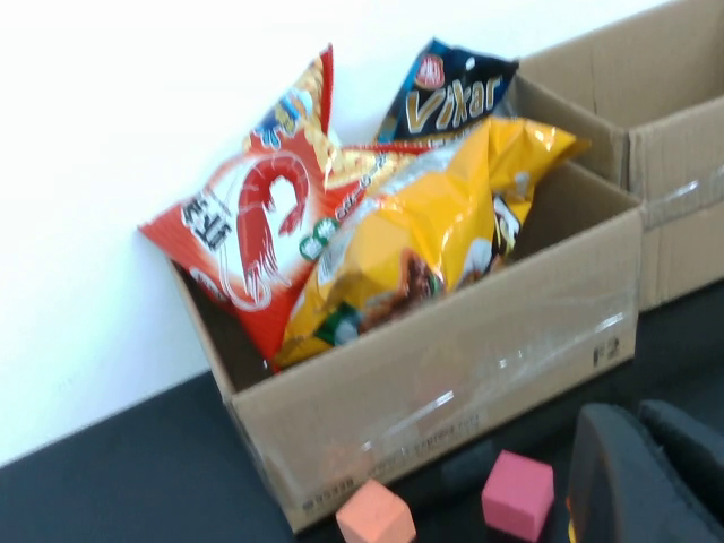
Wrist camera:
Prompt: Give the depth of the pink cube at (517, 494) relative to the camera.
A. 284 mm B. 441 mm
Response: B. 441 mm

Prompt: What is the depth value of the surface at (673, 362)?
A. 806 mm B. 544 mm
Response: B. 544 mm

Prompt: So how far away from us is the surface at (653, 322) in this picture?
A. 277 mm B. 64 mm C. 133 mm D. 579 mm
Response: D. 579 mm

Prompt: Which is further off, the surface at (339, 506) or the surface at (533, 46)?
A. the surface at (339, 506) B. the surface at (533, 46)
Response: B. the surface at (533, 46)

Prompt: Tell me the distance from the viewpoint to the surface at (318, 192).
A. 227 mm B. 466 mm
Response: B. 466 mm

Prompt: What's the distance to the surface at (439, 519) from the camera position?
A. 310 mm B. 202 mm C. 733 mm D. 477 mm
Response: D. 477 mm

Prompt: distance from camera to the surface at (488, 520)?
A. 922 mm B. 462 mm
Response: B. 462 mm

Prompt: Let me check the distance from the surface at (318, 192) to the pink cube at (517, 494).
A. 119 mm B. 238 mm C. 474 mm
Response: B. 238 mm

